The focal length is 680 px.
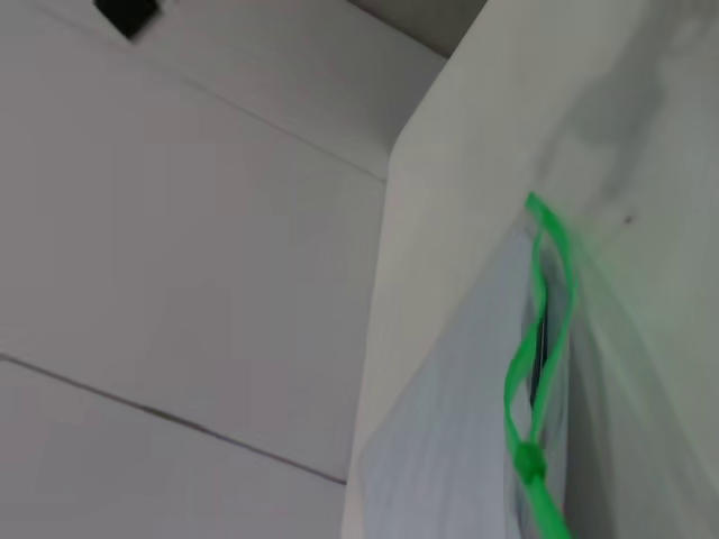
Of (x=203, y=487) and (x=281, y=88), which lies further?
(x=281, y=88)

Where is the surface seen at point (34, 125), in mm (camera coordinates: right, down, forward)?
(-305, -142, 664)

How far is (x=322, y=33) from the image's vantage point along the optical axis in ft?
3.135

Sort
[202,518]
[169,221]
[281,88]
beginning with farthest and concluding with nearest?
[281,88], [169,221], [202,518]

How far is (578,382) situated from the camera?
32.1 cm

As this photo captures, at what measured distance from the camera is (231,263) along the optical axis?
0.682 m

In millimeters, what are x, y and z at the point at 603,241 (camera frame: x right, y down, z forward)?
(127, -15, 348)

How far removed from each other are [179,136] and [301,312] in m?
0.236

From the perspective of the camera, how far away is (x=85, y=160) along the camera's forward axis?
670mm

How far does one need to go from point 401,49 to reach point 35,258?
641 millimetres

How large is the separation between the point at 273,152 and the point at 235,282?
0.636 ft

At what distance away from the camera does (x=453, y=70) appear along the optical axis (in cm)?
75.9

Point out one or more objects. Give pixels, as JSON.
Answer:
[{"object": "slightly darker green slider", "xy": [528, 460]}]

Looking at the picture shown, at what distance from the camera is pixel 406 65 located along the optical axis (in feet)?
3.316

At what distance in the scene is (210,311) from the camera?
0.641 m

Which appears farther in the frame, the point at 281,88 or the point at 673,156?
the point at 281,88

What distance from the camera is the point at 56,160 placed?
2.151 feet

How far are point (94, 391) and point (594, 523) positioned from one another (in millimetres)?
413
